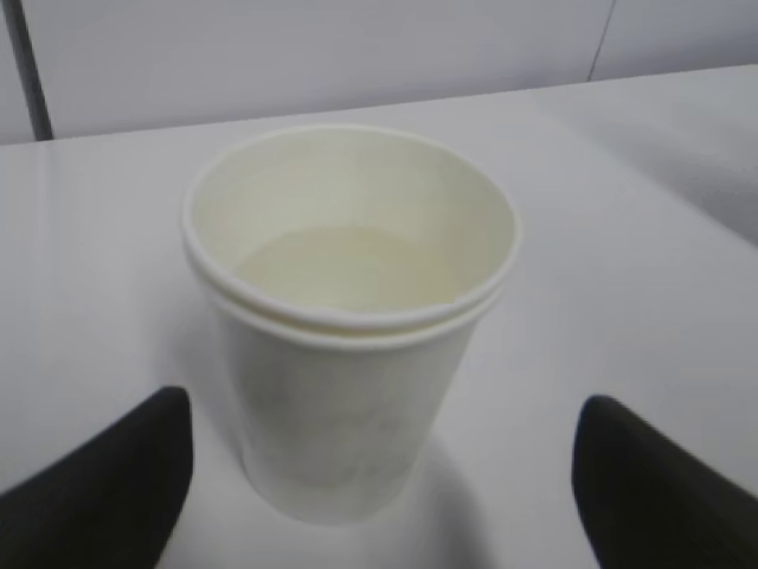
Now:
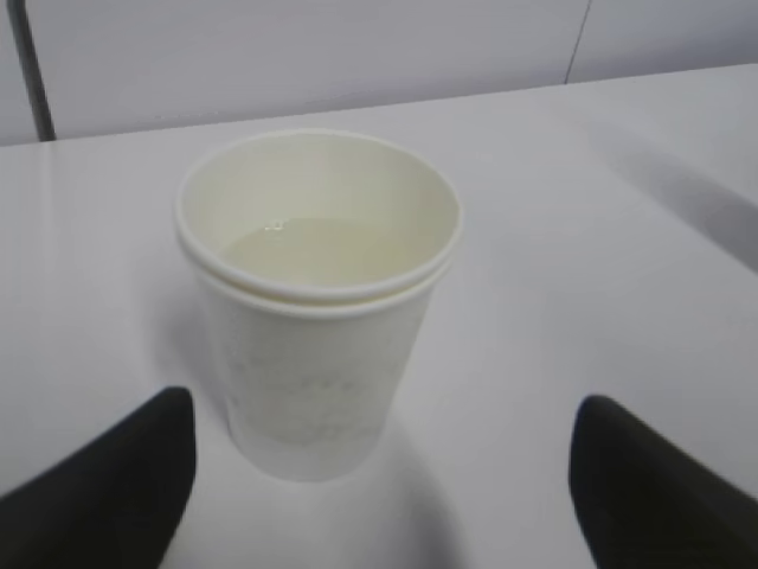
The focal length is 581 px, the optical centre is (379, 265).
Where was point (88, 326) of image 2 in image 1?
[84, 343]
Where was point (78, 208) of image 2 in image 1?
[77, 212]
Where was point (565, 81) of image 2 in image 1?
[588, 78]
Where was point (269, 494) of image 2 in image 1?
[286, 540]
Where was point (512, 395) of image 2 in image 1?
[552, 423]
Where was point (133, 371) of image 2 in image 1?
[133, 395]
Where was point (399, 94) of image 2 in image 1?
[416, 92]
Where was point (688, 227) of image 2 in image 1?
[729, 234]
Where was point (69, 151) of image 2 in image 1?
[67, 150]
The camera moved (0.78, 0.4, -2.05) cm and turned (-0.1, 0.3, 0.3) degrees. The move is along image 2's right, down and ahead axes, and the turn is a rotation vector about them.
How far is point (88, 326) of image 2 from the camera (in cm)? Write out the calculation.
Match in image 1: (84, 343)
Lens distortion: small
With the camera's turn undone = (84, 343) rotated by (0.1, -0.3, -0.3) degrees = (81, 344)
Shift in y = 344 - 326 = 18 px
Pixels from centre = 344 - 265 = 79 px
Depth = (focal length × move down - pixels from centre × move ahead) / shift = (581 × 0.4 - 79 × (-2.05)) / 18 = (232.4 - (-161.95)) / 18 = 394.35 / 18 = 21.9 cm
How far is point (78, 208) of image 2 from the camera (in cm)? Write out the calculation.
Match in image 1: (77, 212)
Lens distortion: small
With the camera's turn undone = (77, 212) rotated by (0.1, -0.3, -0.3) degrees = (73, 212)
Shift in x = 73 - 78 = -5 px, too small to triangulate
Estimated depth ≈ 27.9 cm
